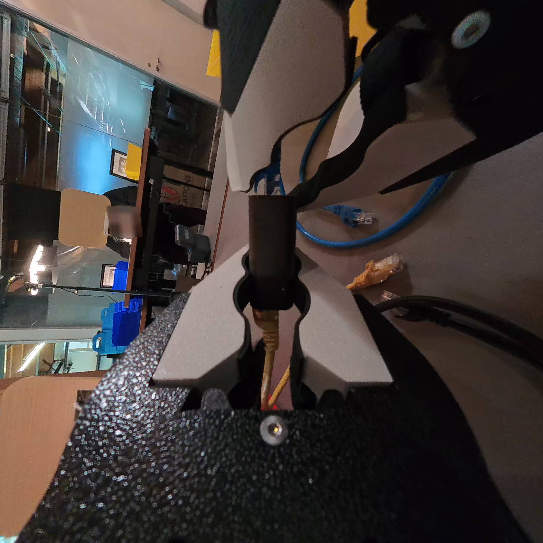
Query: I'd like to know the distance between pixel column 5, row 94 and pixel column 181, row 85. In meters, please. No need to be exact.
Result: 2.0
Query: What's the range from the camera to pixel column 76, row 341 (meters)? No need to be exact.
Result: 3.4
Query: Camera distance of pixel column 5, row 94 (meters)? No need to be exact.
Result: 2.6
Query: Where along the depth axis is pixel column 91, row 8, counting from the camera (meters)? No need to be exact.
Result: 2.8
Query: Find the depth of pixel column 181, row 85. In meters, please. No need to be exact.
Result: 3.3
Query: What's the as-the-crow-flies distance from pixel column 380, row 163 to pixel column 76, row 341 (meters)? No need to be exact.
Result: 4.5
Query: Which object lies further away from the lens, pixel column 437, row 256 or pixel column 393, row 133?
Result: pixel column 437, row 256
